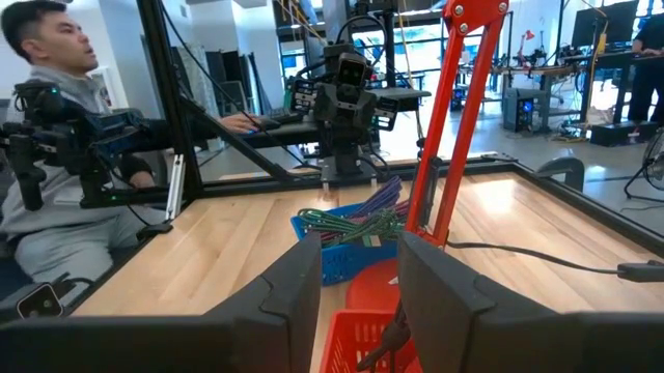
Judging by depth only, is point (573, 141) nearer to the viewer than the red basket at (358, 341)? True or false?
false

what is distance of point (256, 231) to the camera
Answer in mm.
I'd estimate 598mm.

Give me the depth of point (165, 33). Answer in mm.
692mm.

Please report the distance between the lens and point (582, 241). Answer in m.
About 0.461m from the camera.

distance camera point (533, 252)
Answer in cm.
Close to 44.3cm.

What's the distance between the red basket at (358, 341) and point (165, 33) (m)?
Looks like 0.707m.

